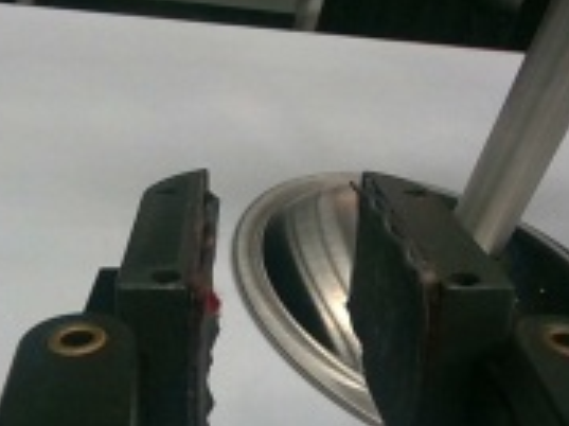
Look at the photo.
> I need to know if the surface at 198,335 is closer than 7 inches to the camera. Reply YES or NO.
YES
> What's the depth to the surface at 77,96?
11.8 inches
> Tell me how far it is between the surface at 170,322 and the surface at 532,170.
6.3 inches
